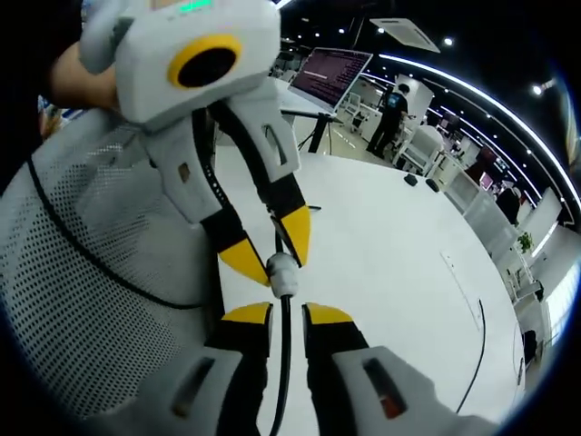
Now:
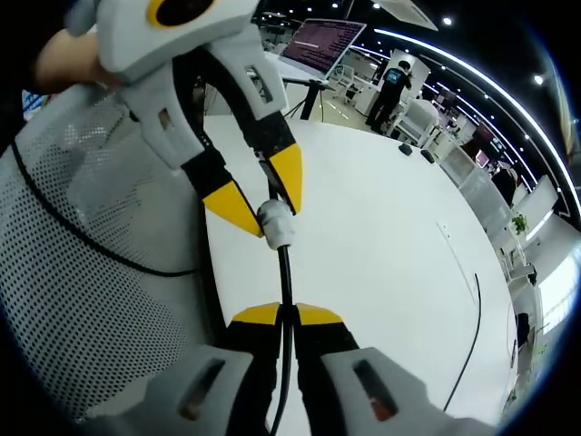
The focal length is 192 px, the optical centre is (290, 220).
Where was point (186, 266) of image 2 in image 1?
[195, 297]
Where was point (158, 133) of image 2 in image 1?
[178, 187]
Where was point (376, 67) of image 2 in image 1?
[381, 94]
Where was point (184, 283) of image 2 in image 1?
[193, 316]
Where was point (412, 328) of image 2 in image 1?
[414, 357]
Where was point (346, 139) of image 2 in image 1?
[353, 172]
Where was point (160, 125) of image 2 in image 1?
[179, 178]
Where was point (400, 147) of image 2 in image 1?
[406, 178]
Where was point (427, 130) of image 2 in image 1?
[431, 156]
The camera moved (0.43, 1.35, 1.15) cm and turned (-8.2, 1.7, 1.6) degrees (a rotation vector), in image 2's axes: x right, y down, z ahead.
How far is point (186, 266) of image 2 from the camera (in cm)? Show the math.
Match in image 1: (195, 297)
Lens distortion: too large to triangulate
Depth by eye: about 20.8 cm
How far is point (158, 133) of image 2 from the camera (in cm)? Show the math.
Match in image 1: (178, 187)
Lens distortion: too large to triangulate
Depth by eye: about 7.3 cm
